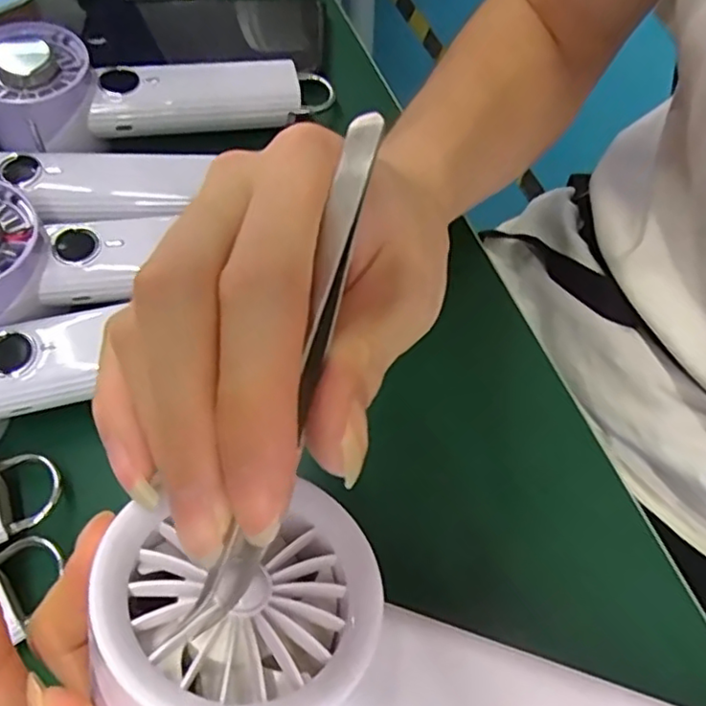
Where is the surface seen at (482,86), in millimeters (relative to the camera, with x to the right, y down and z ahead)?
(60, -124, 295)

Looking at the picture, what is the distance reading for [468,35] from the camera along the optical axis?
1.145ft

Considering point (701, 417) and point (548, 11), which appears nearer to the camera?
point (548, 11)

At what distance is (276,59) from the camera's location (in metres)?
0.372

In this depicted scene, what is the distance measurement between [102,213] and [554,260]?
287mm

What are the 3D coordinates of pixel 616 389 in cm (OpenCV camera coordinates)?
(15.7, 2.1, 38.4)

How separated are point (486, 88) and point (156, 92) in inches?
7.12

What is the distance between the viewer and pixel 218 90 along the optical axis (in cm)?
36.2

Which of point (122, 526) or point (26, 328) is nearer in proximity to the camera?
point (122, 526)

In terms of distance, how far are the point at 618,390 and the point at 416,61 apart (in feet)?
5.057

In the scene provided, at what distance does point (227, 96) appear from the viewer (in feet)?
1.195

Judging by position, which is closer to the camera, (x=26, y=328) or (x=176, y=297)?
(x=176, y=297)

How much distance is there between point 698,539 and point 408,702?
329 millimetres

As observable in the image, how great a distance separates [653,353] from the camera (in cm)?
37.4

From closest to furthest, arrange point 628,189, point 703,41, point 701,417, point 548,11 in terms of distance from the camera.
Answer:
point 703,41
point 548,11
point 701,417
point 628,189

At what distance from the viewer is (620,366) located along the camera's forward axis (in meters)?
0.384

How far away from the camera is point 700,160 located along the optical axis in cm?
29.7

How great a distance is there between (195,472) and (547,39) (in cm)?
31.5

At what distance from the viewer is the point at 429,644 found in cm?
15.3

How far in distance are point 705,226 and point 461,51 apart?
0.154 metres

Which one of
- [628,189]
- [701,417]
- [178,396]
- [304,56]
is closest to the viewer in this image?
[178,396]

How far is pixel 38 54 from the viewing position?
33.4cm

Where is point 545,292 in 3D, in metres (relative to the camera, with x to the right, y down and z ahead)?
(0.129, -0.041, 0.429)
